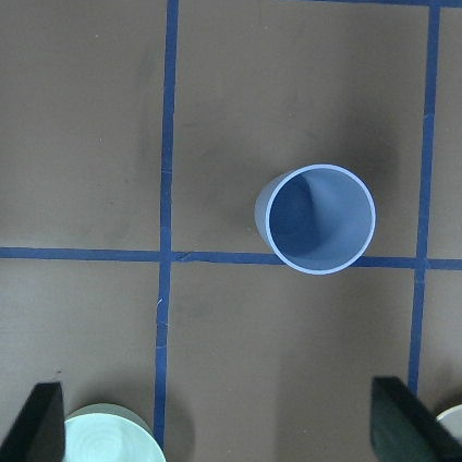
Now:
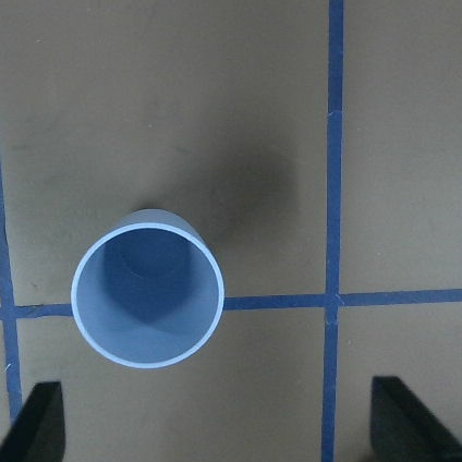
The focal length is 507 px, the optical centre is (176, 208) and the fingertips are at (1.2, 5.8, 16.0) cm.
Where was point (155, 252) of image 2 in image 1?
[284, 215]
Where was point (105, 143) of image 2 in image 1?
[253, 126]
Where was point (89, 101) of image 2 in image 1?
[245, 94]
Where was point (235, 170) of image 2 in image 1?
[351, 154]
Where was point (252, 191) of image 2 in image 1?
[362, 171]
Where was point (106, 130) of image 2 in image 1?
[255, 116]
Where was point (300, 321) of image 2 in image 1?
[395, 279]
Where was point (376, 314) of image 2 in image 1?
[455, 277]
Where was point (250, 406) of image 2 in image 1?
[350, 348]
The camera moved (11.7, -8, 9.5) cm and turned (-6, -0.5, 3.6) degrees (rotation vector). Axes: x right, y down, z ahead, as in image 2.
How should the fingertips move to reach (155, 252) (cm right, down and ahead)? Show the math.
In image 1: (284, 215)
Lens distortion: small
With the camera's turn undone = (284, 215) rotated by (6, 0.5, -3.6) degrees = (288, 155)
Parallax in x = 288 − 155 = 133 px
Pixels from centre = 288 − 176 = 112 px
Depth = (focal length × move right − pixels from centre × move ahead) ÷ parallax = (507 × 11.7 − 112 × 9.5) ÷ 133 = (5931.9 − 1064) ÷ 133 = 4867.9 ÷ 133 = 36.6 cm
Right of the camera = (x − centre x) × depth ÷ focal length = (155 − 176) × 36.6 ÷ 507 = -1.5 cm
Down from the camera = (y − centre y) × depth ÷ focal length = (252 − 208) × 36.6 ÷ 507 = 3.2 cm
Offset = (right, down, depth) − fingertips = (-1.5, 3.2, 36.6) − (1.2, 5.8, 16.0) = (-2.7, -2.6, 20.6) cm
If I closed now, would that point be between the fingertips? no
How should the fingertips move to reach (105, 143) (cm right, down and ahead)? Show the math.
In image 1: (253, 126)
Lens distortion: small
With the camera's turn undone = (253, 126) rotated by (6, 0.5, -3.6) degrees = (252, 65)
Parallax in x = 252 − 105 = 147 px
Pixels from centre = 252 − 176 = 76 px
Depth = (focal length × move right − pixels from centre × move ahead) ÷ parallax = (507 × 11.7 − 76 × 9.5) ÷ 147 = (5931.9 − 722) ÷ 147 = 5209.9 ÷ 147 = 35.4 cm
Right of the camera = (x − centre x) × depth ÷ focal length = (105 − 176) × 35.4 ÷ 507 = -5.0 cm
Down from the camera = (y − centre y) × depth ÷ focal length = (143 − 208) × 35.4 ÷ 507 = -4.5 cm
Offset = (right, down, depth) − fingertips = (-5.0, -4.5, 35.4) − (1.2, 5.8, 16.0) = (-6.2, -10.3, 19.4) cm
If I closed now, would that point be between the fingertips? no
